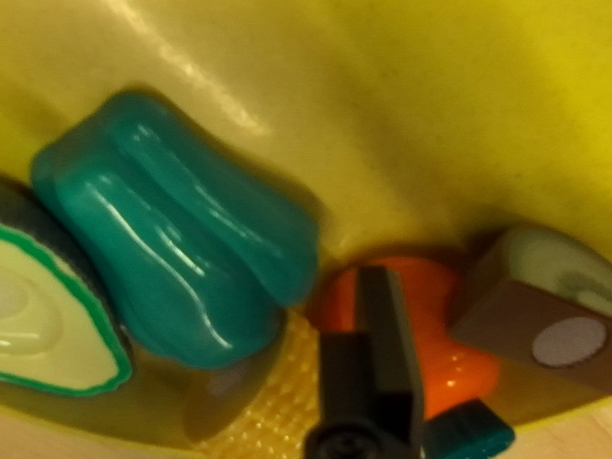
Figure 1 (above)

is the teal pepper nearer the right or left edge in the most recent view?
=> left
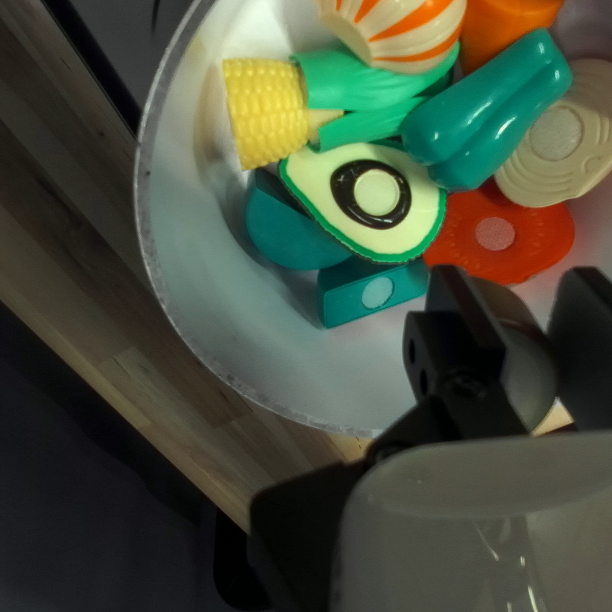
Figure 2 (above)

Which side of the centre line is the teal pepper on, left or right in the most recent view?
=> right
